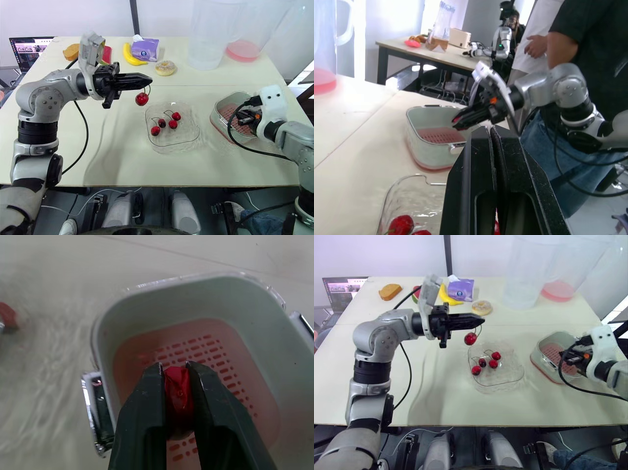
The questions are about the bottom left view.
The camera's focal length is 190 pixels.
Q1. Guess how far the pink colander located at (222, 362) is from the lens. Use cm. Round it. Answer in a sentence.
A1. The pink colander located at (222, 362) has a depth from the camera of 19 cm.

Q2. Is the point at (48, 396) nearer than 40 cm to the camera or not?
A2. Yep.

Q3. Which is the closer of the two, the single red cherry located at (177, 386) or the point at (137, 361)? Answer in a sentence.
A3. In this photo, of the single red cherry located at (177, 386) and the point at (137, 361), the one closer to the camera is the single red cherry located at (177, 386).

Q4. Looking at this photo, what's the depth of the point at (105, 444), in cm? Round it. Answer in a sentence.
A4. The point at (105, 444) appears at a camera distance of 10 cm.

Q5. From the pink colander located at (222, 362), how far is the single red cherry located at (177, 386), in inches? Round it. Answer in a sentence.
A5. Measured point to point, the pink colander located at (222, 362) and the single red cherry located at (177, 386) are 5 in apart.

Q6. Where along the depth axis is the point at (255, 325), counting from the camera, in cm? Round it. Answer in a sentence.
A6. In camera coordinates, the point at (255, 325) has a depth of 17 cm.

